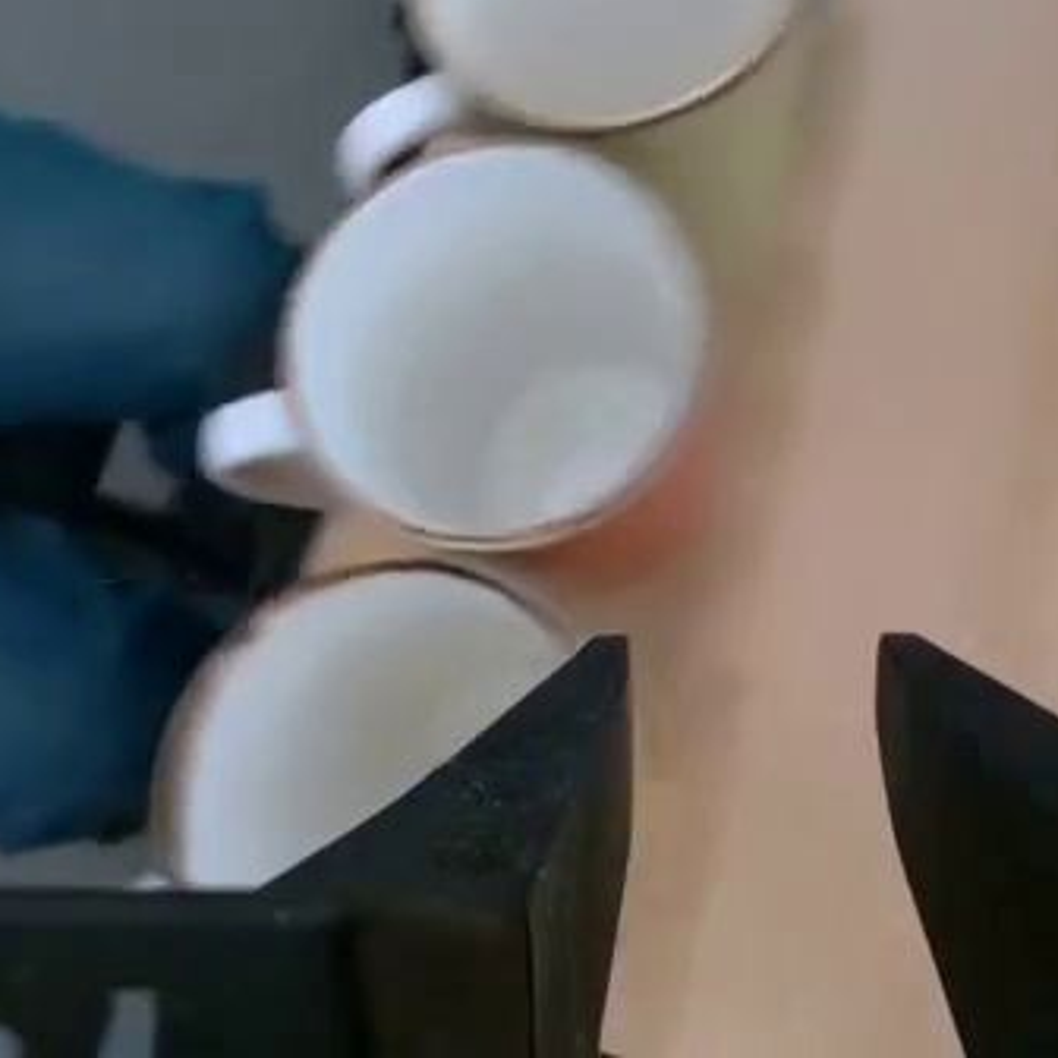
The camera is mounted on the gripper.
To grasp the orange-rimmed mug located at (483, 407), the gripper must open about 9.1cm.
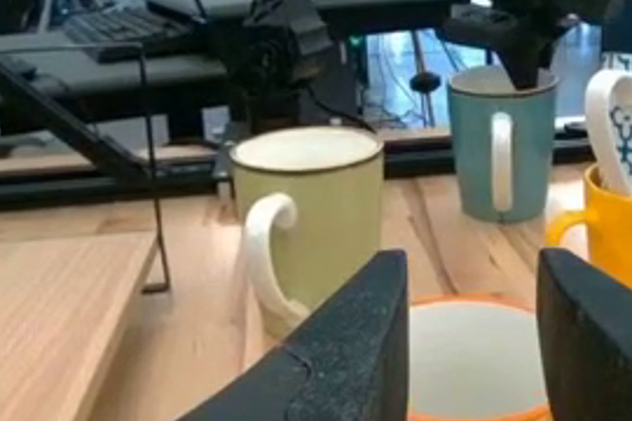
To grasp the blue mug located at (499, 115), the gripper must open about 9.0cm.
